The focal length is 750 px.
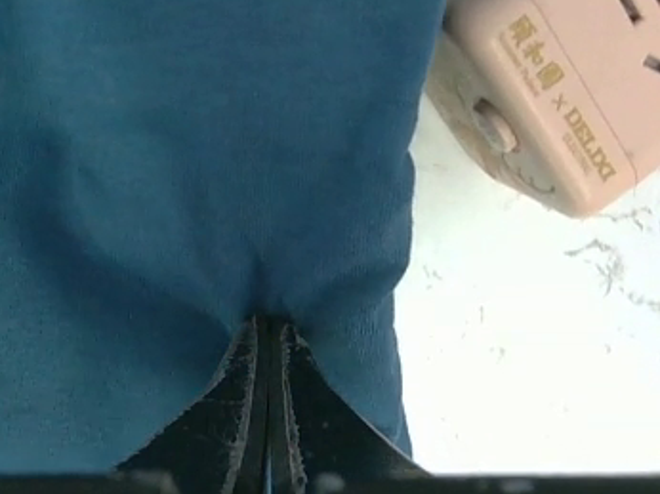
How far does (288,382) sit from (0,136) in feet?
0.30

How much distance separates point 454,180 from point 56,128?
0.363 feet

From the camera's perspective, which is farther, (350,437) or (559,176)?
(559,176)

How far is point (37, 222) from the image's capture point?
0.523 ft

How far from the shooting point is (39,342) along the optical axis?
6.37 inches

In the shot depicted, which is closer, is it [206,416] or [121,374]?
[206,416]

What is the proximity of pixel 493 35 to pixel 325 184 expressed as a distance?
44 mm

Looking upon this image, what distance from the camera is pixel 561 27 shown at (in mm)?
146

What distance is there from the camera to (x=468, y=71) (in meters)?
0.16

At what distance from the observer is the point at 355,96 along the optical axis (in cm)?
15.2

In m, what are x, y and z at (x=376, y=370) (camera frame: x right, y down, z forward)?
(0.010, 0.026, 0.160)

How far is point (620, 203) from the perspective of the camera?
0.23 metres

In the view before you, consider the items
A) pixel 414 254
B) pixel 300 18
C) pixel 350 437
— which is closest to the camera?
pixel 350 437

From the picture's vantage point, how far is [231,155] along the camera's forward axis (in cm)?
15.5

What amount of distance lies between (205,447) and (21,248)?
0.311 feet

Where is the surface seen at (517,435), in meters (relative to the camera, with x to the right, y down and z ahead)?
(0.060, 0.060, 0.244)

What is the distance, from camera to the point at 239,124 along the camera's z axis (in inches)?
6.05

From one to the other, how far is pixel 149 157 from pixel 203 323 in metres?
0.04

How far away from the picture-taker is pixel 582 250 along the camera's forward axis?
0.23 meters

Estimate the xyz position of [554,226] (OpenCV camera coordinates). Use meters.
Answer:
(0.066, -0.006, 0.225)

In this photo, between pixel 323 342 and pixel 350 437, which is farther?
pixel 323 342

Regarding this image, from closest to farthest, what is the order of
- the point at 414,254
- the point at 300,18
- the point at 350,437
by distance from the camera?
the point at 350,437, the point at 300,18, the point at 414,254

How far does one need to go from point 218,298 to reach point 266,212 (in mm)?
21
